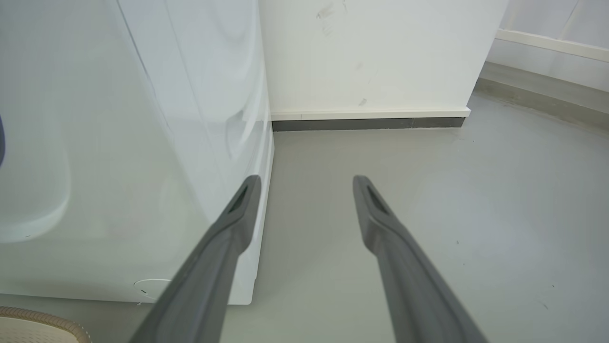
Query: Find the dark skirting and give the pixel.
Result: (371, 122)
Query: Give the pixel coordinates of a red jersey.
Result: Can't see any red jersey
